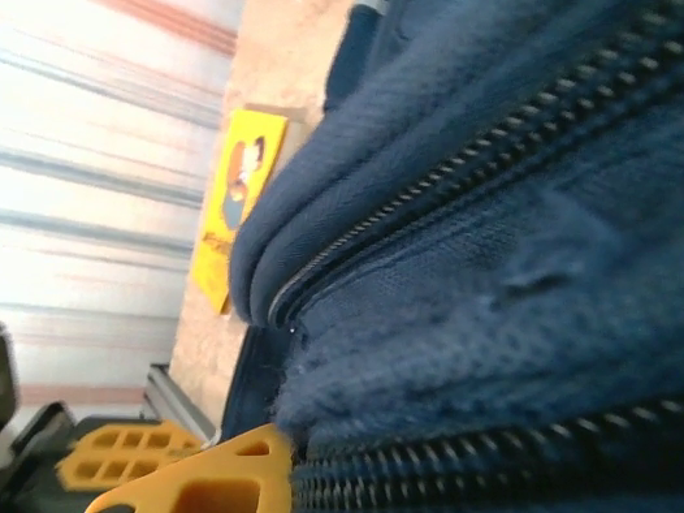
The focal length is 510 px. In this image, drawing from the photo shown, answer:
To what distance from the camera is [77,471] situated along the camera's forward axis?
19.7 centimetres

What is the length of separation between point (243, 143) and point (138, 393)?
16.56 inches

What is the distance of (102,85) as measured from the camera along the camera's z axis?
630 millimetres

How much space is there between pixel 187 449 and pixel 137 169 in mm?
546

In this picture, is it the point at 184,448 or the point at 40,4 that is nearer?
the point at 184,448

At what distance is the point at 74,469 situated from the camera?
0.649ft

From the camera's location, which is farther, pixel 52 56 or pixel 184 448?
pixel 52 56

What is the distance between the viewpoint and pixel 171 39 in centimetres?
66.7

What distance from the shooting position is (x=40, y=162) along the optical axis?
23.86 inches

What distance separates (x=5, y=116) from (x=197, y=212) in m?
0.263

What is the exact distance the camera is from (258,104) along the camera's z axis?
1.897ft

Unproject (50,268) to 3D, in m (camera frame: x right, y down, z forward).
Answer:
(-0.378, 0.016, 0.635)

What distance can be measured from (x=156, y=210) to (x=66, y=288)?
0.514 ft

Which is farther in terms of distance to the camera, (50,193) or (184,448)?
(50,193)

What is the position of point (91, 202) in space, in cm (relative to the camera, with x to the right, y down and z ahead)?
(-32.9, -7.1, 64.9)

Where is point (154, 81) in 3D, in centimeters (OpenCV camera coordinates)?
(-25.1, -23.3, 66.5)

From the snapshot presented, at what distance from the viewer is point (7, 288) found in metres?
0.611

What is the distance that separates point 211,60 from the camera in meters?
0.703

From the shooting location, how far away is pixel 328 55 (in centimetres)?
47.6

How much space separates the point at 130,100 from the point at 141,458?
1.866 feet

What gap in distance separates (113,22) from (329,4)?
312 mm
